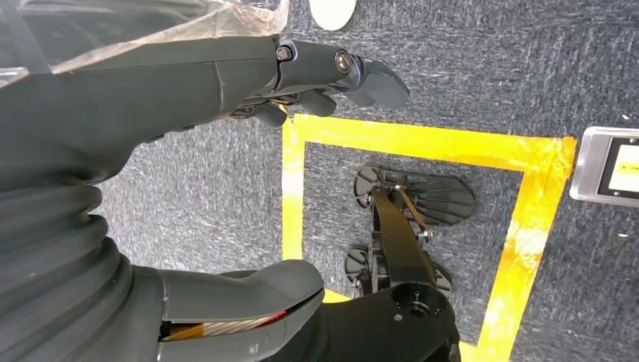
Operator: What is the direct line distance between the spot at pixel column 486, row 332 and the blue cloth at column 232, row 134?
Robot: Not found
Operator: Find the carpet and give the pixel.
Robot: column 527, row 69
